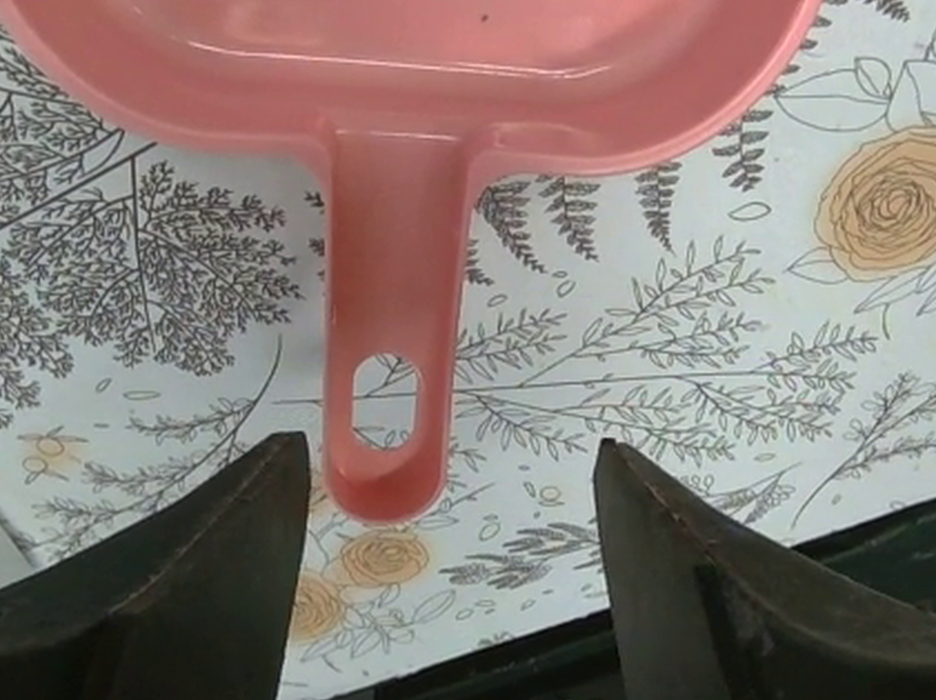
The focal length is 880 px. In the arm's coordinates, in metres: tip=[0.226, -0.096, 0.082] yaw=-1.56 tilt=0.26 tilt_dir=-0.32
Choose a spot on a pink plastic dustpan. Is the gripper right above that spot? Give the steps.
Pink plastic dustpan: pixel (427, 5)
Where the gripper would land: (438, 348)
Offset right in the picture ≈ 0.002 m
Offset up in the picture ≈ 0.057 m
Picture right, in the arm's axes = (cos(yaw), sin(yaw)) = (cos(-1.56), sin(-1.56)) = (0.011, -1.000)
Picture up, in the arm's axes = (-sin(yaw), cos(yaw)) = (1.000, 0.011)
Move = offset right × picture right + offset up × picture up = 0.002 × (0.011, -1.000) + 0.057 × (1.000, 0.011) = (0.057, -0.001) m
New position = tip + move = (0.226, -0.096) + (0.057, -0.001) = (0.283, -0.097) m
Length of the move = √(0.057² + (-0.001)²) = 0.057 m
Lined up (within 0.02 m)? 0.057 ≥ 0.02, so no
